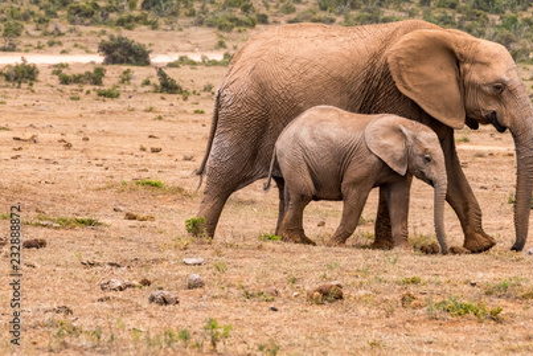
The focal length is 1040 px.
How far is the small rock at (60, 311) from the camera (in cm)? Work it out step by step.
Opposite edges: (45, 310), (73, 313)
True size ≈ 18.5 cm
Apparent size = √((73 - 45)² + (313 - 310)²) = 28 px
Depth = focal length × true size / apparent size = 1040 × 18.5 / 28 = 687.1 cm
